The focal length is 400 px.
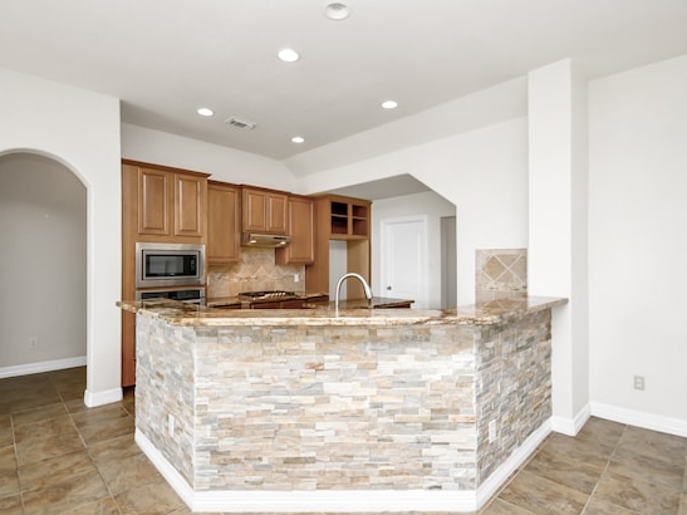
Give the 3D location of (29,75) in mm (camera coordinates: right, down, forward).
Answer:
(-2586, -1494, 3237)

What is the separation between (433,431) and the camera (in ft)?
6.97

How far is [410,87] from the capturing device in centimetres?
351

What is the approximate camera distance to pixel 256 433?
209 cm

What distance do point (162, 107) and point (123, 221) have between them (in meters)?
1.19

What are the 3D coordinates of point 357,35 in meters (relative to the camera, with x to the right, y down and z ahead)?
(0.09, -1.50, 2.71)

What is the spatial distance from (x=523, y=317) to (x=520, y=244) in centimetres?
157

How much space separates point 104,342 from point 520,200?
414 centimetres

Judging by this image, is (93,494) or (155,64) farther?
(155,64)

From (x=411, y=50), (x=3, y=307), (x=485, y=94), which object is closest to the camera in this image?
(x=411, y=50)

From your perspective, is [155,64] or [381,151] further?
[381,151]

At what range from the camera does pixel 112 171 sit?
3692 millimetres

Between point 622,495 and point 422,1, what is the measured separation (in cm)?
305

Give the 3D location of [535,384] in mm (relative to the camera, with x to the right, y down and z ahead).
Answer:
(1348, 895, 2813)

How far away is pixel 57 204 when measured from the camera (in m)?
4.78

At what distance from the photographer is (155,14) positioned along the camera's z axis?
246 centimetres

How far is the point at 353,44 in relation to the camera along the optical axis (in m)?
2.82

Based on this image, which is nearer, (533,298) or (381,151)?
(533,298)

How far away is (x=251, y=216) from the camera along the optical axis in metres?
5.22

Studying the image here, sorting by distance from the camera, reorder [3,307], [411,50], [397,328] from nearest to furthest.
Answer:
[397,328] → [411,50] → [3,307]

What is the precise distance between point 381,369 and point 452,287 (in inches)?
162

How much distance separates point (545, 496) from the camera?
2.22 metres

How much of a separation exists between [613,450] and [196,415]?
2.76 metres
